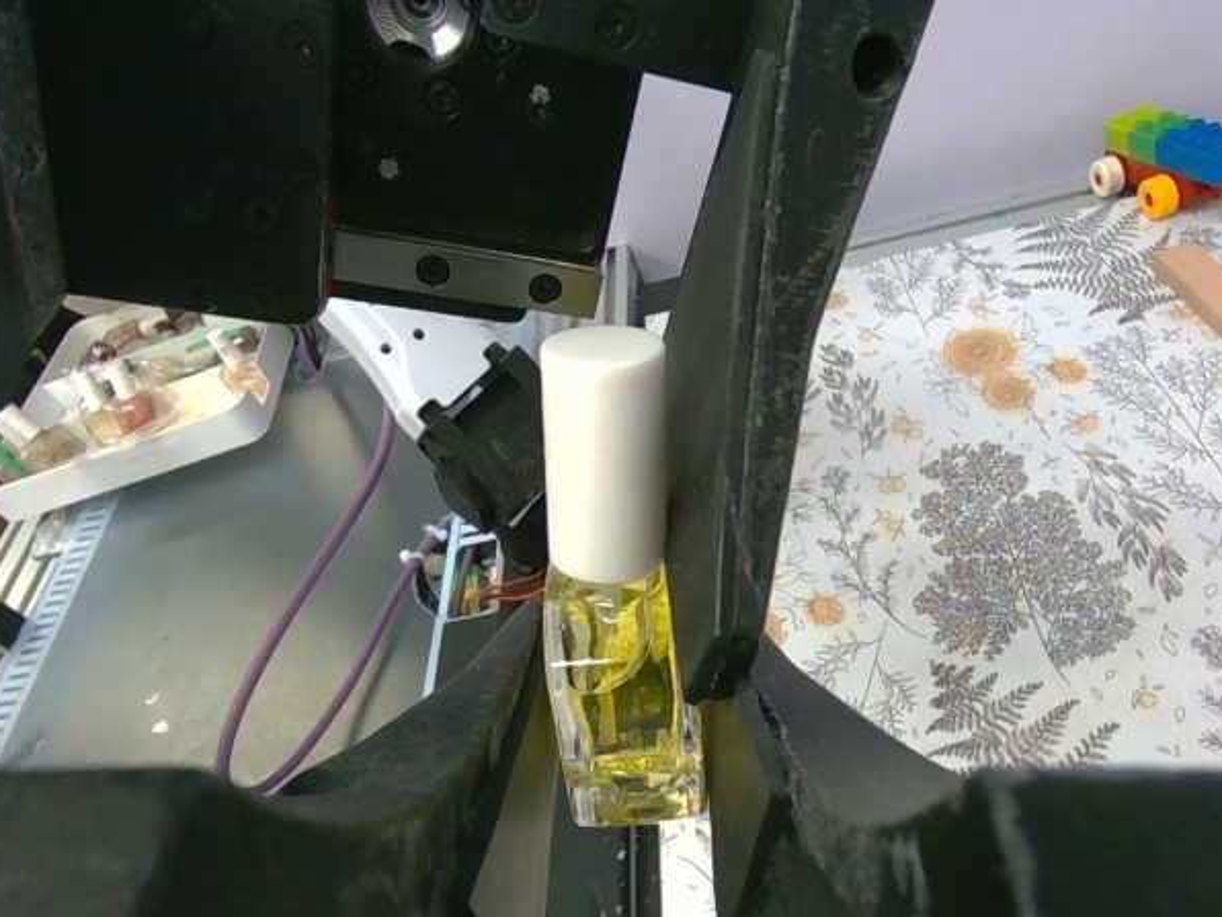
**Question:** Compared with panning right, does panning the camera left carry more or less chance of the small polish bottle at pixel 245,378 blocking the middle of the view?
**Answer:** more

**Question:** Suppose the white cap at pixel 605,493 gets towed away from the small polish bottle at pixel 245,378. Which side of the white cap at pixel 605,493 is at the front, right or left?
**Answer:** right

